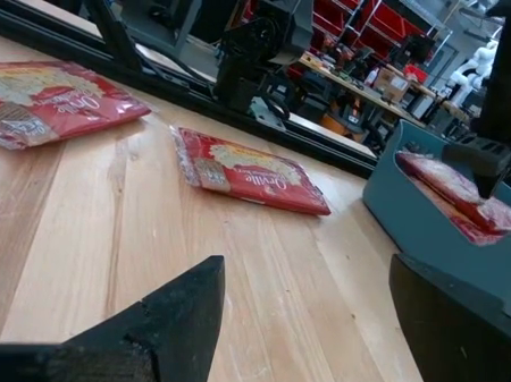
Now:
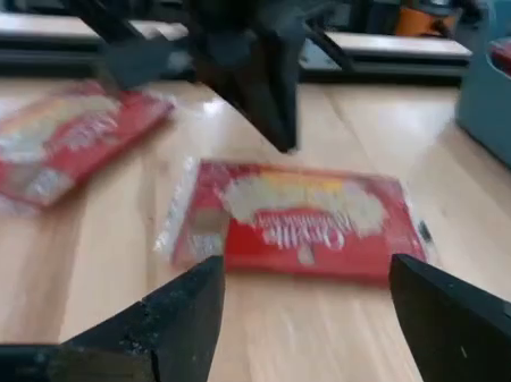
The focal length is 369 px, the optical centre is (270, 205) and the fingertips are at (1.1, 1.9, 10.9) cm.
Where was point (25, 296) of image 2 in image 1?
out of view
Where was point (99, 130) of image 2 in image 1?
[83, 105]
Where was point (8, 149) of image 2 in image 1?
out of view
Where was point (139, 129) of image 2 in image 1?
[117, 118]
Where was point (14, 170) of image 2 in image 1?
out of view
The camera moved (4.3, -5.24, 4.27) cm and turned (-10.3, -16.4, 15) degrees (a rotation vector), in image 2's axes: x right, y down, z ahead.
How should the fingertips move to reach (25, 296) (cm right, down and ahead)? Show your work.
Same point in image 1: out of view, so can't triangulate
Depth ≈ 19.7 cm
Right of the camera ≈ -13.3 cm
Down from the camera ≈ 4.9 cm
From the fingertips = (right, down, depth) - fingertips = (-13.3, 4.9, 19.7) - (1.1, 1.9, 10.9) = (-14.4, 3.0, 8.8) cm
Between the fingers? no
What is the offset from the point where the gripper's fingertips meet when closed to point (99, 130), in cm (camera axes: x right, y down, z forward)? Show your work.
Same point in image 1: (83, 105)
Lens distortion: small
With the camera's turn undone = (83, 105) rotated by (10.3, 16.4, -15) degrees = (169, 82)
Parallax in x = 169 - 99 = 70 px
Pixels from centre = 169 - 270 = -101 px
Depth = (focal length · move right - pixels from centre · move ahead) / parallax = (369 · 4.3 - (-101) · 4.27) / 70 = (1586.7 - (-431.27)) / 70 = 2017.97 / 70 = 28.8 cm
Right of the camera = (x - centre x) · depth / focal length = (99 - 270) · 28.8 / 369 = -13.3 cm
Down from the camera = (y - centre y) · depth / focal length = (130 - 205) · 28.8 / 369 = -5.9 cm
From the fingertips = (right, down, depth) - fingertips = (-13.3, -5.9, 28.8) - (1.1, 1.9, 10.9) = (-14.4, -7.8, 17.9) cm
Between the fingers? no
